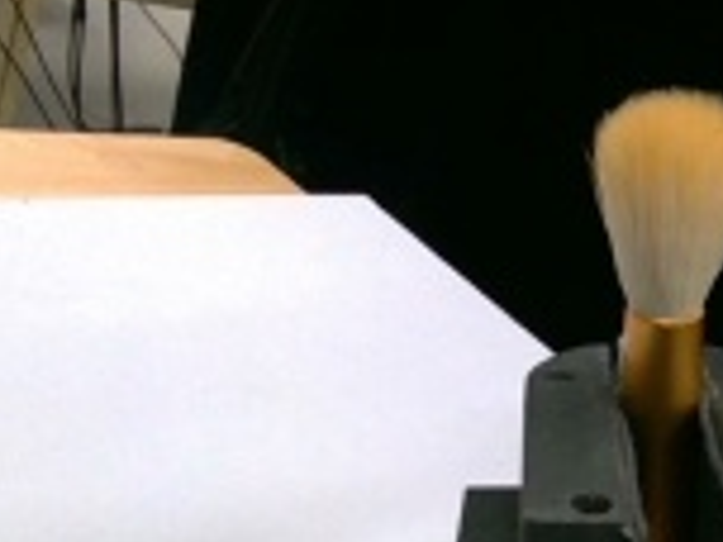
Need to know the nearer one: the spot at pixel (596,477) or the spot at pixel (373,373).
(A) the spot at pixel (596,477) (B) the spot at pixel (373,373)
A
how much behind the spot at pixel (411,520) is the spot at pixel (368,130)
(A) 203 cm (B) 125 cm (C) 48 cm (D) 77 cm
B
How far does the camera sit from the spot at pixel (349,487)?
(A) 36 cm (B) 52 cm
A
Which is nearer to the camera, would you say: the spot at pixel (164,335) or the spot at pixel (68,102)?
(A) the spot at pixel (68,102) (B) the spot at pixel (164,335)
B
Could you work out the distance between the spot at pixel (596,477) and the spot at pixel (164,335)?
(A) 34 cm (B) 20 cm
A
